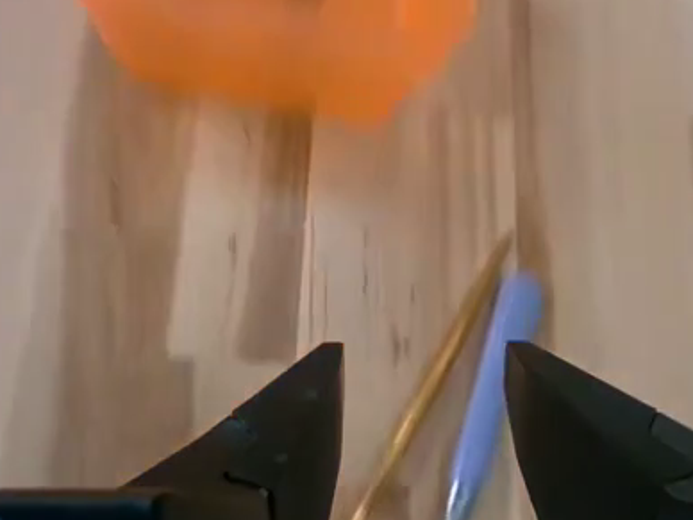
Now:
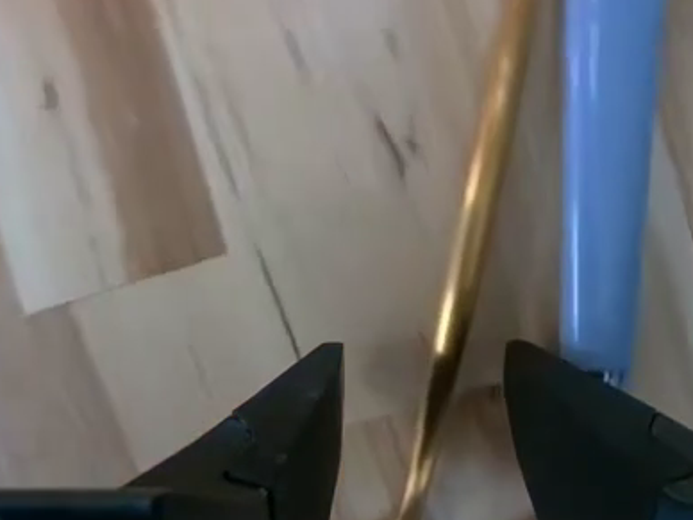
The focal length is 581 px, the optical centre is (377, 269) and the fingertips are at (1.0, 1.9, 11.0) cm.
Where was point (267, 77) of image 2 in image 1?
[347, 286]
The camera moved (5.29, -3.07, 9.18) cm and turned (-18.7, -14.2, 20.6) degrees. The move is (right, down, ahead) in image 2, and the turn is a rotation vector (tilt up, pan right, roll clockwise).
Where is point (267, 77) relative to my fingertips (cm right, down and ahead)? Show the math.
In image 1: (347, 286)
Lens distortion: small
Corrected for the turn = (347, 286) rotated by (18.7, 14.2, -20.6) degrees = (465, 76)
Disparity in x = 465 - 267 = 198 px
Pixels from centre = 465 - 377 = 88 px
Depth = (focal length * move right - pixels from centre * move ahead) / disparity = (581 * 5.29 - 88 * 9.18) / 198 = (3073.49 - 807.84) / 198 = 2265.65 / 198 = 11.4 cm
Right of the camera = (x - centre x) * depth / focal length = (267 - 377) * 11.4 / 581 = -2.2 cm
Down from the camera = (y - centre y) * depth / focal length = (77 - 269) * 11.4 / 581 = -3.8 cm
From the fingertips = (right, down, depth) - fingertips = (-2.2, -3.8, 11.4) - (1.0, 1.9, 11.0) = (-3.2, -5.7, 0.4) cm
Between the fingers? no
